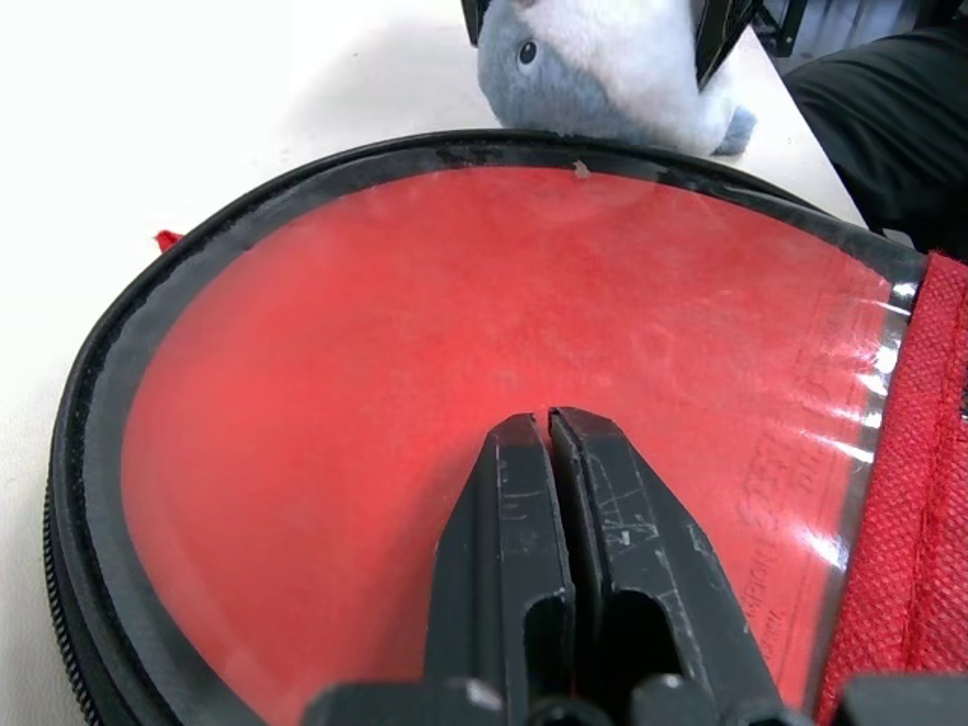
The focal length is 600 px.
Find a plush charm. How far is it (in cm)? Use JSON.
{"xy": [602, 68], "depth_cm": 16.7}
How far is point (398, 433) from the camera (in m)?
0.11
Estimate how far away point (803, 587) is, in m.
0.09
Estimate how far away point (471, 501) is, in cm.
7.6
